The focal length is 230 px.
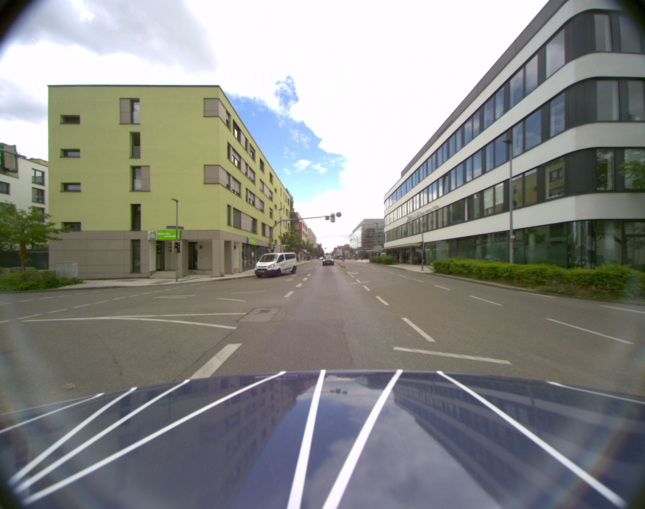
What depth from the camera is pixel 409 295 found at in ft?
29.7

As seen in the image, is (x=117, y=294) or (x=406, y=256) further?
(x=406, y=256)

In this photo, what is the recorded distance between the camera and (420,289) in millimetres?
10565

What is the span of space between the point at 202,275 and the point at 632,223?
95.1 feet

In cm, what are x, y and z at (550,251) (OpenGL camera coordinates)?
(3693, 83, -3692)

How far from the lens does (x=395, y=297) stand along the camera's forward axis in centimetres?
863

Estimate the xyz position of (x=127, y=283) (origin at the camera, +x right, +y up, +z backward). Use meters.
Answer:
(-13.89, -1.87, -16.05)

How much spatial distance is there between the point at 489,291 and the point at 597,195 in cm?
815

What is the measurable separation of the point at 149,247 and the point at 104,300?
35.5 feet

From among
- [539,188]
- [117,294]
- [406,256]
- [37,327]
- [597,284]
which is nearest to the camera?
[37,327]

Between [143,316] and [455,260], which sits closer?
[143,316]

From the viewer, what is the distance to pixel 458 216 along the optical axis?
25.9 meters

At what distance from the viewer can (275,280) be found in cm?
1667

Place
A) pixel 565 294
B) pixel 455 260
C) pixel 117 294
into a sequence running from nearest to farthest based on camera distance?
pixel 565 294 < pixel 117 294 < pixel 455 260

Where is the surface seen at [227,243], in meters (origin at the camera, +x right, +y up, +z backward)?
(-9.05, 1.26, -21.34)

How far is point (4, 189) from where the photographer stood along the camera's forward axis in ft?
102

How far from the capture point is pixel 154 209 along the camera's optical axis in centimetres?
1905

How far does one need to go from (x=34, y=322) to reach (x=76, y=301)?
4.21m

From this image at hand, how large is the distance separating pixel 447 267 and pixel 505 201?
6327 mm

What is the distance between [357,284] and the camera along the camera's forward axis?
12425 mm

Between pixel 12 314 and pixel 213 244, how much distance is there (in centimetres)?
1176

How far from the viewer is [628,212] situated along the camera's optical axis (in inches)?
460

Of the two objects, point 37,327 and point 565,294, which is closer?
point 37,327
